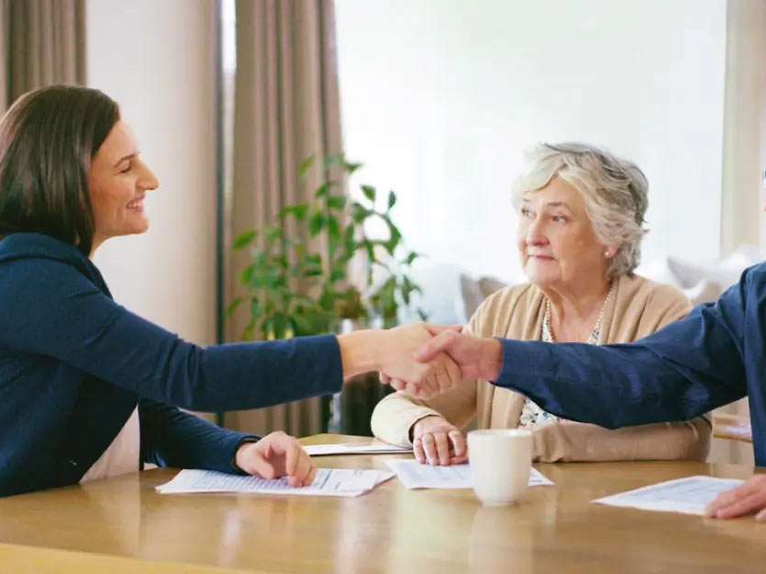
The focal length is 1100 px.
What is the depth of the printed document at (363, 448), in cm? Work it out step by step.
Endpoints: (305, 451), (408, 448)
True size ~ 17.8 cm
Size in the image = sqrt((408 - 305)**2 + (451 - 448)**2) = 103 px
Distance from the camera = focal length * true size / size in the image = 1100 * 17.8 / 103 = 190.1 cm
